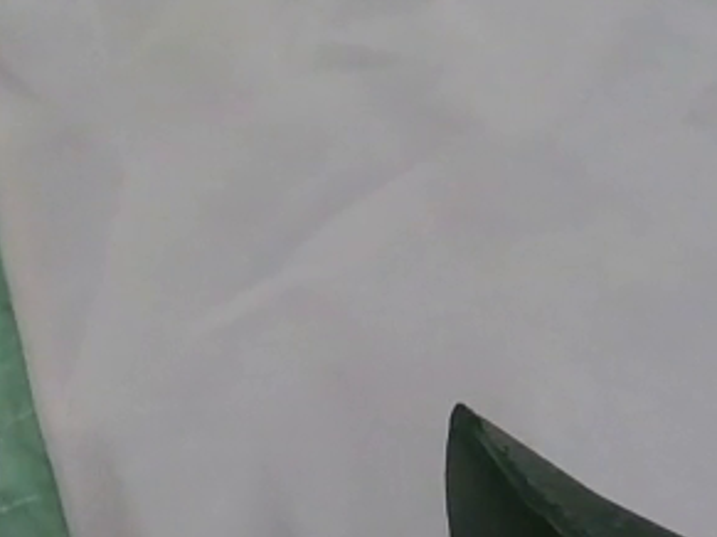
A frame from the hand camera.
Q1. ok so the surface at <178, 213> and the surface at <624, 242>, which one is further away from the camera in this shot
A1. surface at <624, 242>

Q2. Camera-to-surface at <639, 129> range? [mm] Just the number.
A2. 264

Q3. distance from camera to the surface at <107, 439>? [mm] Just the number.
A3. 219

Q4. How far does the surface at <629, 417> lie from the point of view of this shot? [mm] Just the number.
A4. 264

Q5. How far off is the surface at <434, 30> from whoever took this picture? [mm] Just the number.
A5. 245

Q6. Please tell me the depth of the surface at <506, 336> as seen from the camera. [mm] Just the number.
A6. 252

